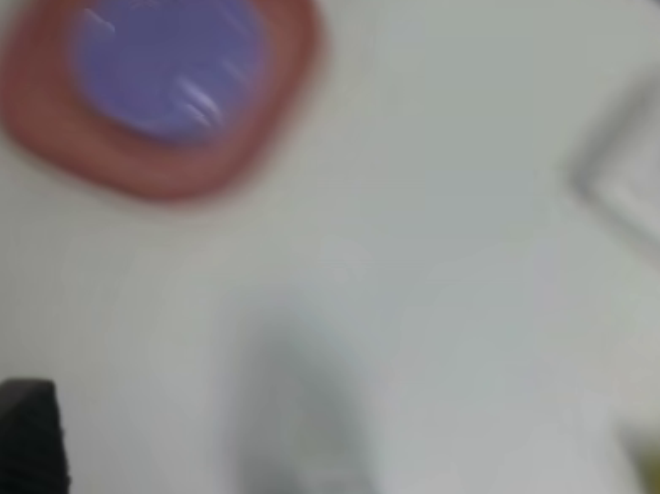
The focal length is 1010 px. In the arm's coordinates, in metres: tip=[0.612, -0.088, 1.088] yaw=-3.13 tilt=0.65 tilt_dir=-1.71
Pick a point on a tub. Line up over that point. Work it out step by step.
Tub: at (169, 51)
Going straight down, the gripper lands at: (345, 468)
Offset right in the picture ≈ -0.081 m
Offset up in the picture ≈ 0.181 m
Picture right, in the arm's axes = (cos(yaw), sin(yaw)) = (cos(-3.13), sin(-3.13)) = (-1.000, -0.012)
Picture up, in the arm's axes = (-sin(yaw), cos(yaw)) = (0.012, -1.000)
Move = offset right · picture right + offset up · picture up = -0.081 · (-1.000, -0.012) + 0.181 · (0.012, -1.000) = (0.083, -0.180) m
New position = tip + move = (0.612, -0.088) + (0.083, -0.180) = (0.695, -0.268) m
Distance to move = √(0.083² + (-0.180)²) = 0.198 m
Lined up before the move (within 0.02 m)? 0.198 ≥ 0.02, so no
